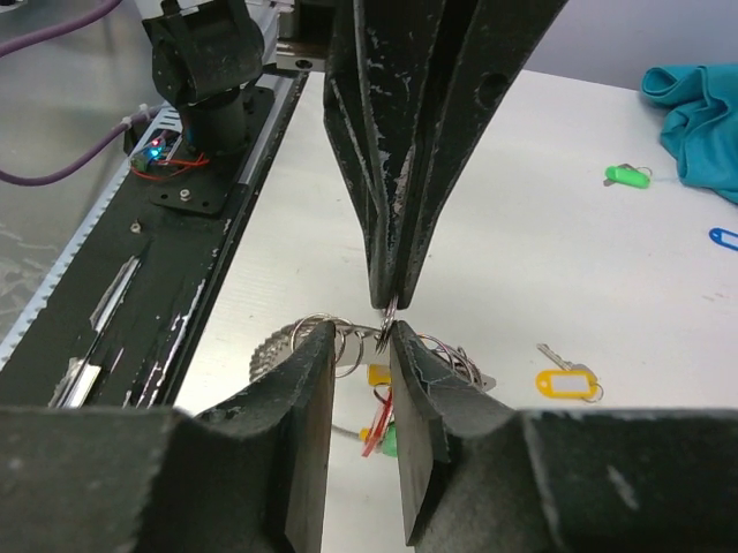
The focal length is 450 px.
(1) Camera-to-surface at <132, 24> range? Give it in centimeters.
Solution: 58.7 centimeters
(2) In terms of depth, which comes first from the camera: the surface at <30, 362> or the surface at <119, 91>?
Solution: the surface at <30, 362>
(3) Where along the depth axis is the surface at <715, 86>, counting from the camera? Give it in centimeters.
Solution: 48.5 centimeters
